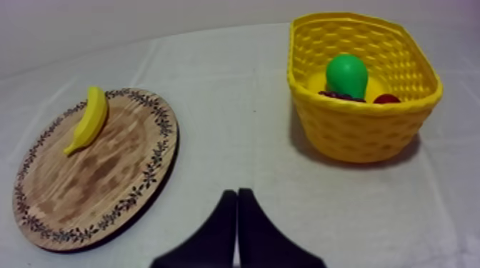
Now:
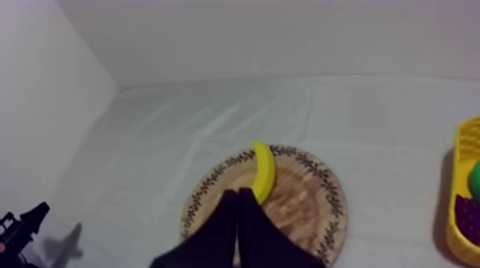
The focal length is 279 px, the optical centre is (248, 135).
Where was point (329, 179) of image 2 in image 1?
[159, 106]
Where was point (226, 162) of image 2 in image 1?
[64, 114]
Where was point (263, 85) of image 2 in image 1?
[111, 54]
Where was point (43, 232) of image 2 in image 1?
out of view
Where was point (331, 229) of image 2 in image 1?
[159, 149]
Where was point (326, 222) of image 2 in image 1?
[153, 143]
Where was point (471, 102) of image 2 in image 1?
hidden
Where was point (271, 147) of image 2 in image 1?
[106, 92]
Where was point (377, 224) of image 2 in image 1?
[216, 138]
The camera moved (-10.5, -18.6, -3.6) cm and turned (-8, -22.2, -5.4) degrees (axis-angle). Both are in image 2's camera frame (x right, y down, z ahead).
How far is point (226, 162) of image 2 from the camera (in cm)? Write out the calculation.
In image 1: (64, 114)
Lens distortion: too large to triangulate
Depth by eye ≈ 56.1 cm
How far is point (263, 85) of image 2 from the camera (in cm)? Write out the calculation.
In image 1: (111, 54)
Lens distortion: too large to triangulate
Depth by eye ≈ 68.6 cm
